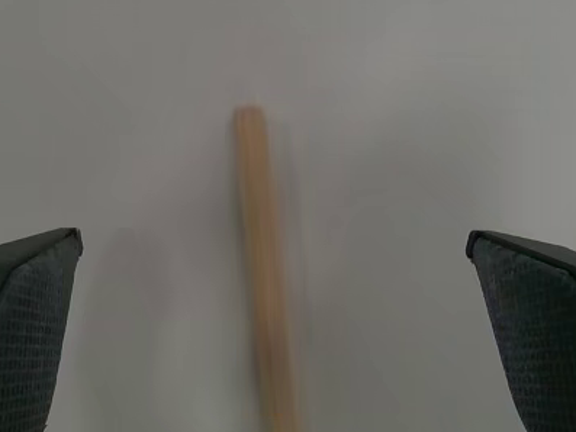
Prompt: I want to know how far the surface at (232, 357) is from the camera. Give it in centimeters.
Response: I'd say 13.5 cm.

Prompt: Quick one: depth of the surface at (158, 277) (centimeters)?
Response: Roughly 13.2 cm from the viewpoint.

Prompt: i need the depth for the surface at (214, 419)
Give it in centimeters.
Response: Roughly 13.2 cm.

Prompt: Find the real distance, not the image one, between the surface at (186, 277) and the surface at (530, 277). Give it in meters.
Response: Close to 0.075 m.

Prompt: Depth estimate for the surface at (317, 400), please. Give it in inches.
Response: Close to 5.5 in.

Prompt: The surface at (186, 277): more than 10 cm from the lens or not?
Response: Yes.

